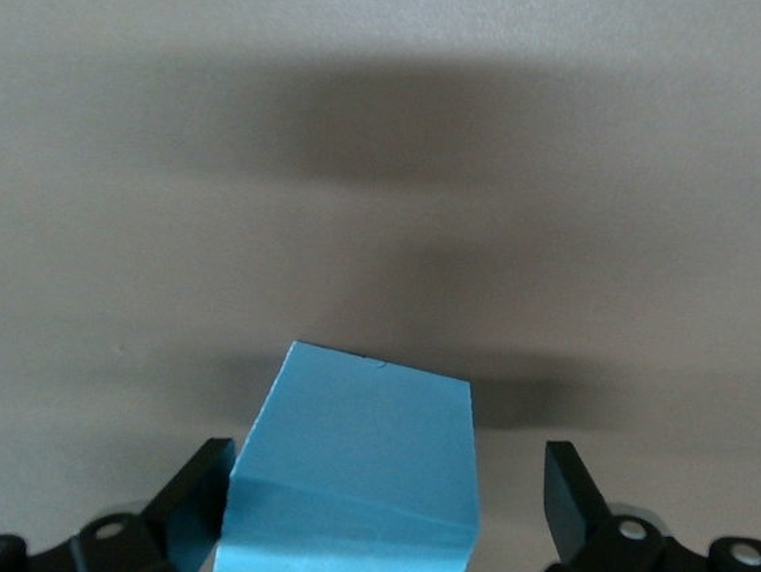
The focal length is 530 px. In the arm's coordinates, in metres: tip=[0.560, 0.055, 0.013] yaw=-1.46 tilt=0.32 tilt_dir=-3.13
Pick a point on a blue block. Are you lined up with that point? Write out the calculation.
Blue block: pixel (354, 465)
Spot straight below the gripper: (396, 420)
Error right in the image: about -0.007 m
Error up in the image: about 0.021 m (measured in the arm's xy plane; from this camera angle, the point appears below the landing spot)
Image right, in the arm's axes = (cos(yaw), sin(yaw)) = (cos(-1.46), sin(-1.46)) = (0.111, -0.994)
Image up, in the arm's axes = (-sin(yaw), cos(yaw)) = (0.994, 0.111)
Move = error right * image right + error up * image up = -0.007 * (0.111, -0.994) + 0.021 * (0.994, 0.111) = (0.020, 0.009) m
New position = tip + move = (0.560, 0.055) + (0.020, 0.009) = (0.580, 0.064) m
Length of the move = sqrt(0.020^2 + 0.009^2) = 0.022 m
Lined up (within 0.02 m)? 0.022 >= 0.02, so no
